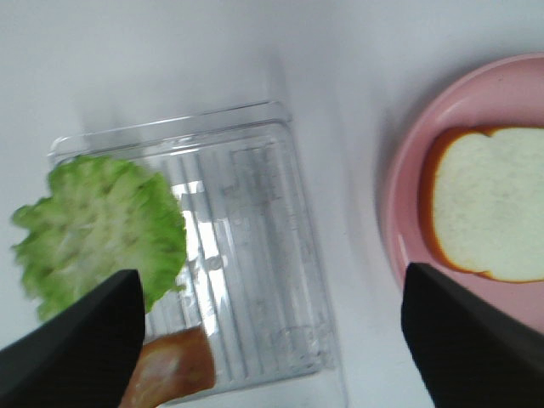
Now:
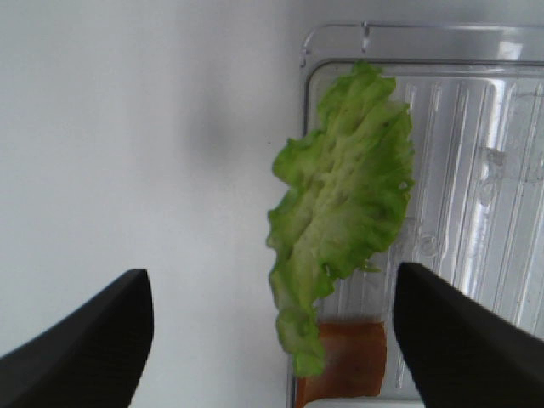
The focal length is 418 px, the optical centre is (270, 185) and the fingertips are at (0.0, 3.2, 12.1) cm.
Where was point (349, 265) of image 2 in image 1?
[158, 289]
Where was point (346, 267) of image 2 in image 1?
[156, 290]
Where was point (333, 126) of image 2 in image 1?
[76, 193]
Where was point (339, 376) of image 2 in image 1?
[180, 377]
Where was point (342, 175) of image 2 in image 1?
[119, 224]
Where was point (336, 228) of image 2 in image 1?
[135, 262]
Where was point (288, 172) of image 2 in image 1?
[32, 223]
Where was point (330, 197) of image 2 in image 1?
[112, 240]
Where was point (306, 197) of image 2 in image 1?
[66, 238]
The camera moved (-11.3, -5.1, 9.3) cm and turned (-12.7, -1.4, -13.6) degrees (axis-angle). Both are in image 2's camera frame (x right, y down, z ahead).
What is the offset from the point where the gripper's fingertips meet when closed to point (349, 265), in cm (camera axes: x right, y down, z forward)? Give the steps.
Match in image 1: (158, 289)
Lens distortion: small
With the camera's turn undone = (158, 289) rotated by (12.7, 1.4, 13.6) degrees = (161, 168)
Parallax in x = 161 − 349 = -188 px
Pixels from centre = 161 − 270 = -109 px
Depth = (focal length × move right − pixels from centre × move ahead) ÷ parallax = (418 × (-11.3) − (-109) × 9.3) ÷ (-188) = (-4723.4 − (-1013.7)) ÷ (-188) = -3709.7 ÷ (-188) = 19.7 cm
Right of the camera = (x − centre x) × depth ÷ focal length = (349 − 270) × 19.7 ÷ 418 = 3.7 cm
Down from the camera = (y − centre y) × depth ÷ focal length = (265 − 185) × 19.7 ÷ 418 = 3.8 cm
From the fingertips = (right, down, depth) − fingertips = (3.7, 3.8, 19.7) − (0.0, 3.2, 12.1) = (3.7, 0.6, 7.6) cm
Is that point where the fingertips would close? no
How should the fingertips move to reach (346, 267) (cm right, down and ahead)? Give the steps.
Match in image 1: (156, 290)
Lens distortion: small
With the camera's turn undone = (156, 290) rotated by (12.7, 1.4, 13.6) degrees = (159, 168)
Parallax in x = 159 − 346 = -187 px
Pixels from centre = 159 − 270 = -111 px
Depth = (focal length × move right − pixels from centre × move ahead) ÷ parallax = (418 × (-11.3) − (-111) × 9.3) ÷ (-187) = (-4723.4 − (-1032.3)) ÷ (-187) = -3691.1 ÷ (-187) = 19.7 cm
Right of the camera = (x − centre x) × depth ÷ focal length = (346 − 270) × 19.7 ÷ 418 = 3.6 cm
Down from the camera = (y − centre y) × depth ÷ focal length = (267 − 185) × 19.7 ÷ 418 = 3.9 cm
From the fingertips = (right, down, depth) − fingertips = (3.6, 3.9, 19.7) − (0.0, 3.2, 12.1) = (3.6, 0.7, 7.6) cm
Is that point where the fingertips would close? no
